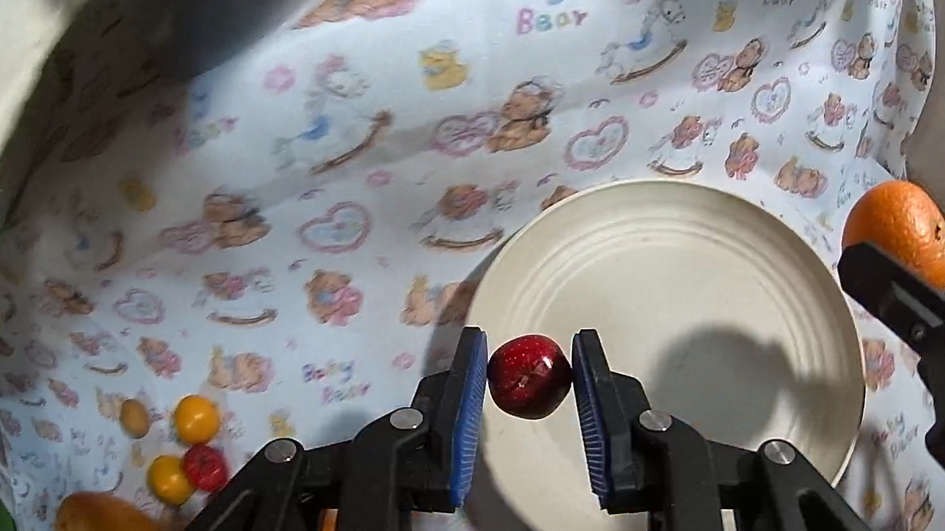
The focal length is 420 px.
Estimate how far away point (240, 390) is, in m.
0.186
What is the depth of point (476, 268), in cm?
22.2
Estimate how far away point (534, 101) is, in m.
0.167
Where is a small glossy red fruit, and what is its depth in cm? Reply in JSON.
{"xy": [528, 369], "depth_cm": 11.8}
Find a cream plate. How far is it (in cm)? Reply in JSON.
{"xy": [706, 301], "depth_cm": 20.2}
